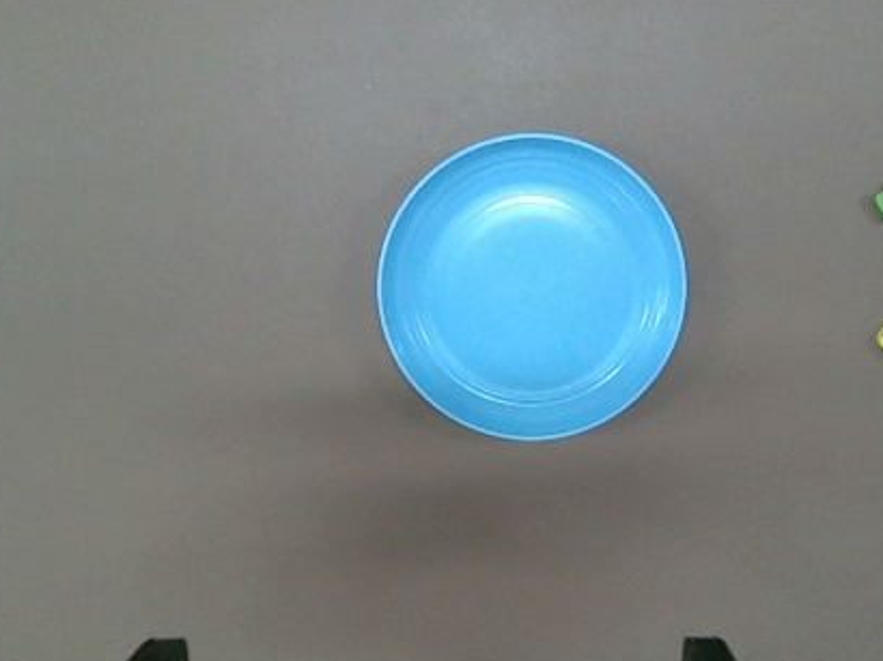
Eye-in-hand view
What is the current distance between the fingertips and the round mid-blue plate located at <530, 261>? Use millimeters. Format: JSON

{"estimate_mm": 403}

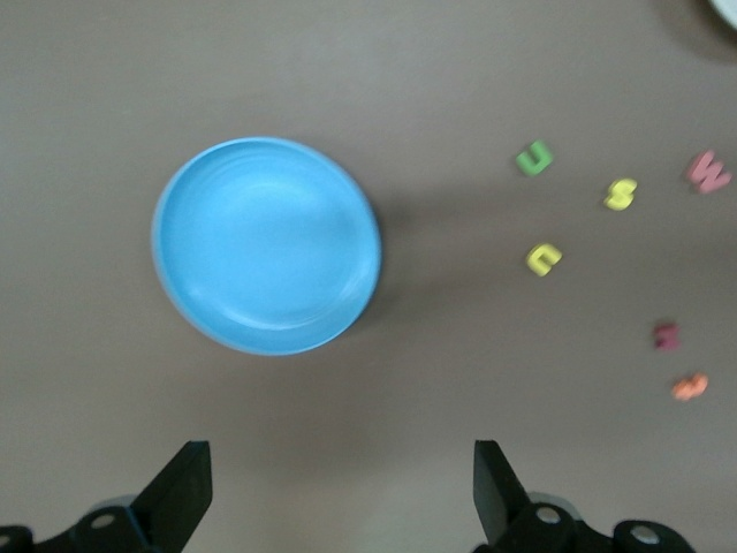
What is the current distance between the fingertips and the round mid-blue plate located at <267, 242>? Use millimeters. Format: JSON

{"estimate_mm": 275}

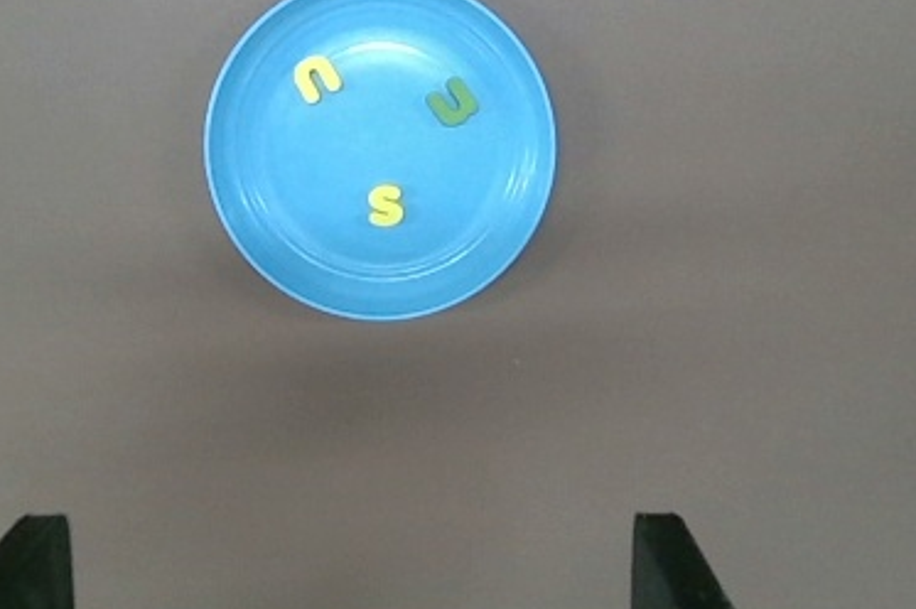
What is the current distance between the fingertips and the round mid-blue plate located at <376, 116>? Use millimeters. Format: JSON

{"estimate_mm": 398}

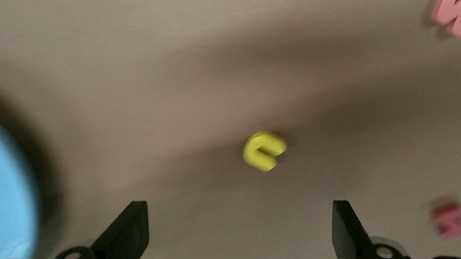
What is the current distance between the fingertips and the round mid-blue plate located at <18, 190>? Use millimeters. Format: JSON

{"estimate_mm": 149}

